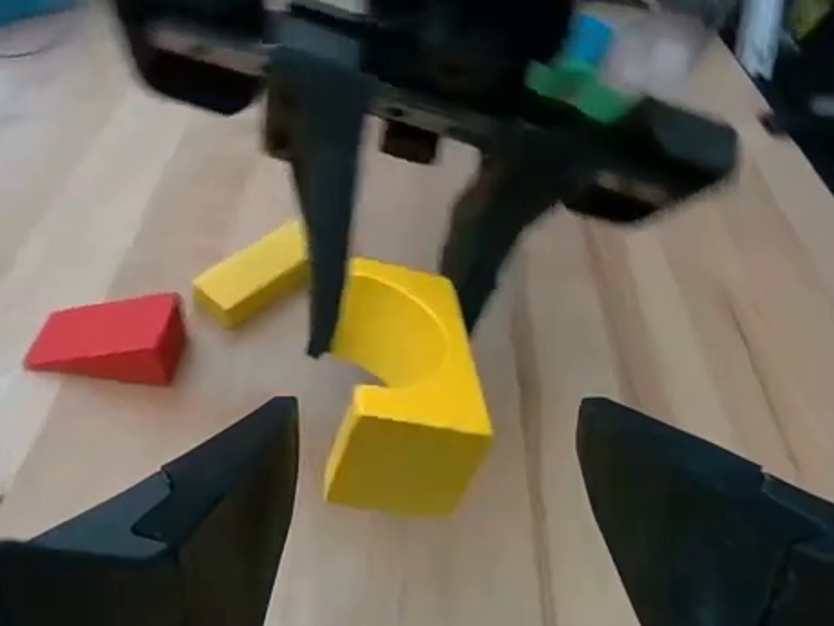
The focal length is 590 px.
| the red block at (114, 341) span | 6.2 centimeters |
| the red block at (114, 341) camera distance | 22.5 centimeters |
